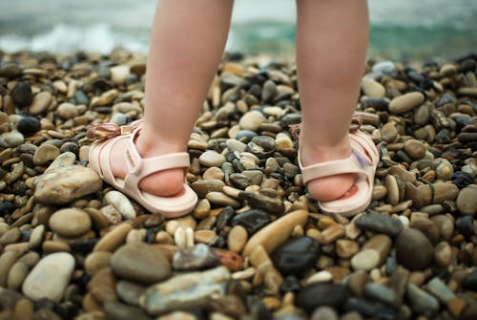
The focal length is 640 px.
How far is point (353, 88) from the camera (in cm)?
55.2
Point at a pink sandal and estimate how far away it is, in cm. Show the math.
Pixel: (138, 169)
Endpoints: (88, 130), (191, 210)
Size in the image = sqrt((191 - 88)^2 + (210 - 130)^2) = 130 px
Real size ≈ 12.1 cm
Depth = focal length * real size / size in the image = 640 * 12.1 / 130 = 59.6 cm
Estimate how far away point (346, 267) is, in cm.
55.2
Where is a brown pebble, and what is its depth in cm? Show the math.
Pixel: (114, 238)
Endpoints: (93, 250), (131, 225)
Size in the image = sqrt((131 - 93)^2 + (250 - 225)^2) = 45 px
Real size ≈ 3.9 cm
Depth = focal length * real size / size in the image = 640 * 3.9 / 45 = 55.5 cm
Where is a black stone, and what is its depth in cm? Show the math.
Pixel: (321, 296)
Endpoints: (296, 300), (347, 292)
Size in the image = sqrt((347 - 296)^2 + (300 - 292)^2) = 52 px
Real size ≈ 4.1 cm
Depth = focal length * real size / size in the image = 640 * 4.1 / 52 = 50.5 cm
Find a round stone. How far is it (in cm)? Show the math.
Pixel: (140, 264)
Endpoints: (112, 257), (170, 269)
Size in the image = sqrt((170 - 112)^2 + (269 - 257)^2) = 59 px
Real size ≈ 4.8 cm
Depth = focal length * real size / size in the image = 640 * 4.8 / 59 = 52.1 cm
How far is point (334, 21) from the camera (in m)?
0.52
